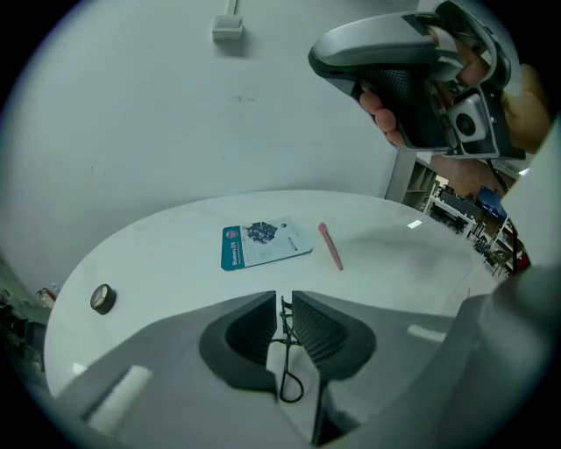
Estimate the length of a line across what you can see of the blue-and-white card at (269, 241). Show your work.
Real span ≈ 15.3 cm
Opposite edges: (222, 250), (303, 235)
Apparent span = √((303 - 222)² + (250 - 235)²) = 82 px
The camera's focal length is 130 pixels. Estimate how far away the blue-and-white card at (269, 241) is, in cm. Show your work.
Distance from the camera = focal length · real span / apparent span = 130 · 15.3 / 82 = 24.3 cm
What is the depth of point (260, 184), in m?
0.469
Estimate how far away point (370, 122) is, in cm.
47.4
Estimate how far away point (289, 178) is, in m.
0.498
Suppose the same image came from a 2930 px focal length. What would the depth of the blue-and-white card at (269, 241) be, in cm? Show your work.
Distance from the camera = focal length · real span / apparent span = 2930 · 15.3 / 82 = 546.7 cm
